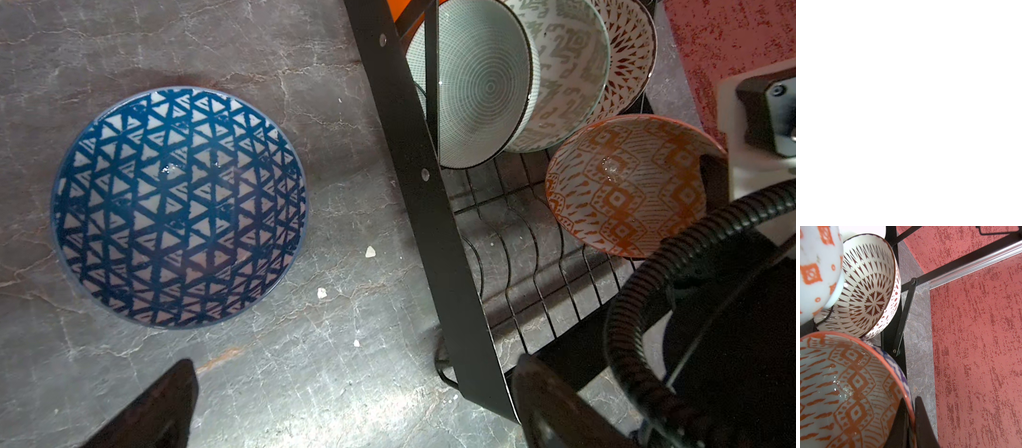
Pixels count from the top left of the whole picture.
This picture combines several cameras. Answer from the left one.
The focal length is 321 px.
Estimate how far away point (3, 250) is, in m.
0.176
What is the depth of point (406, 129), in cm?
22.4
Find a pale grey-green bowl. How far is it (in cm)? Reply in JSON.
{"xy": [475, 77], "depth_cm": 23.6}
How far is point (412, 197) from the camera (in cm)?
23.5
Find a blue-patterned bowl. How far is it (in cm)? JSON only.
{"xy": [178, 204], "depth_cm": 20.2}
